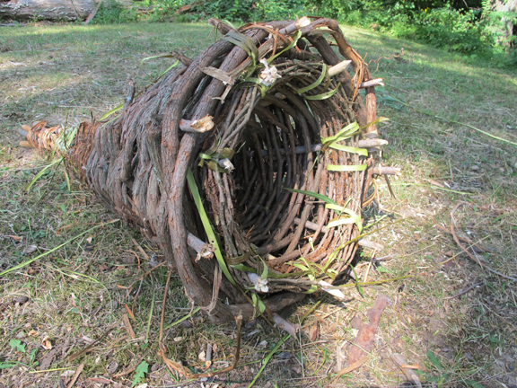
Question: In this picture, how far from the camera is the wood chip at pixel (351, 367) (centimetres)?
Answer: ~64.1 cm

